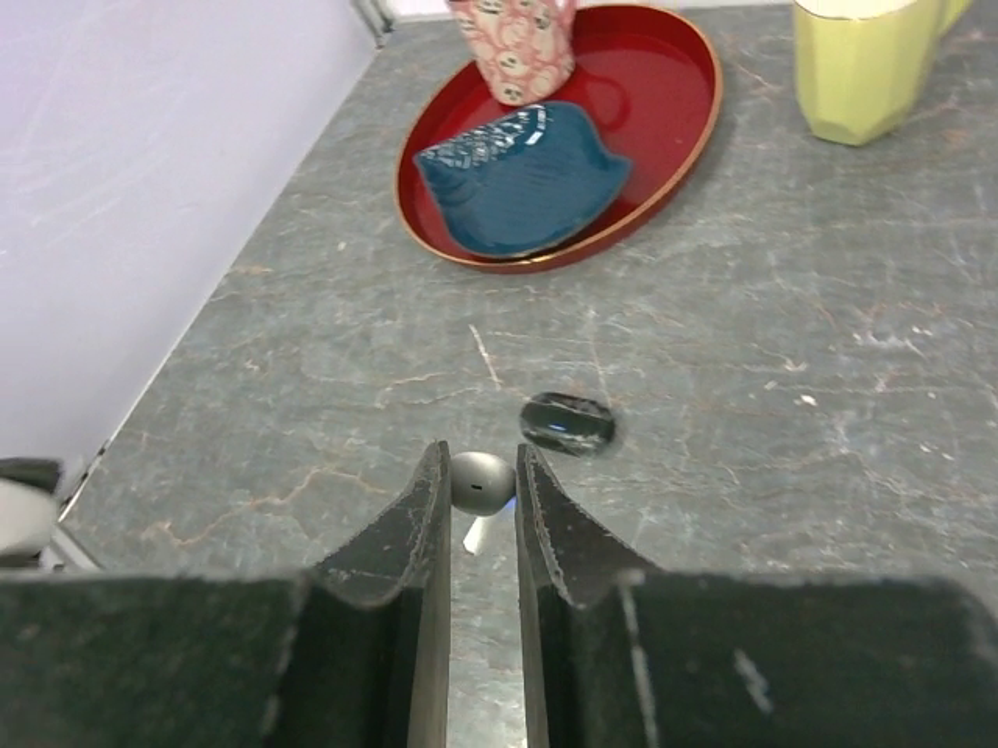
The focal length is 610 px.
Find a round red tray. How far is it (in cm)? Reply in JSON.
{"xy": [646, 81], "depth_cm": 54.5}
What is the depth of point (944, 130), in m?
0.41
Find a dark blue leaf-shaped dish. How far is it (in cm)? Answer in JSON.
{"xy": [518, 183], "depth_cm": 52.2}
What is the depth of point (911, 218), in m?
0.39
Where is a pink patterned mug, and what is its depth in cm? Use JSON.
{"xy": [518, 38], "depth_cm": 52.4}
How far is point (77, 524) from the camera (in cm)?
59.8
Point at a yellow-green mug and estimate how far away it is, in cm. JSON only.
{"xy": [864, 53], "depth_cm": 35.6}
